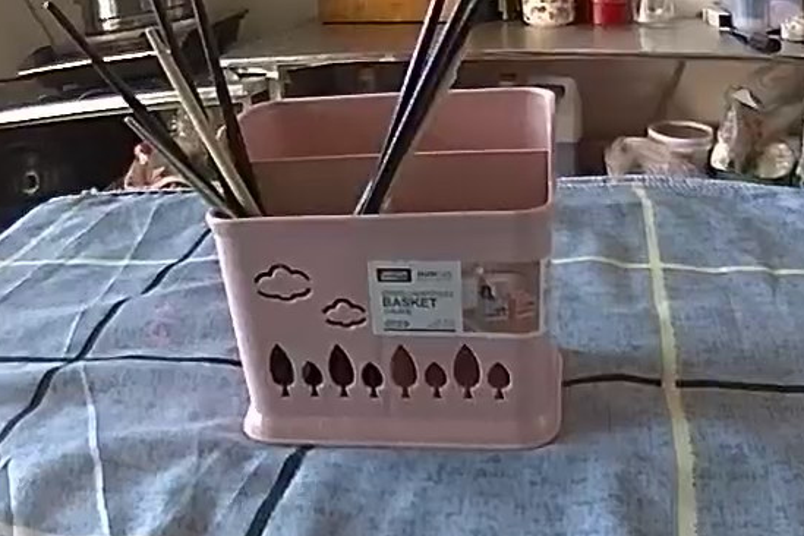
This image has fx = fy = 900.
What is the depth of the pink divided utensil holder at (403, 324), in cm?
38.5
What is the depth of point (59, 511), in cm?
37.7
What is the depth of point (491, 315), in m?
0.374
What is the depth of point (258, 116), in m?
0.431
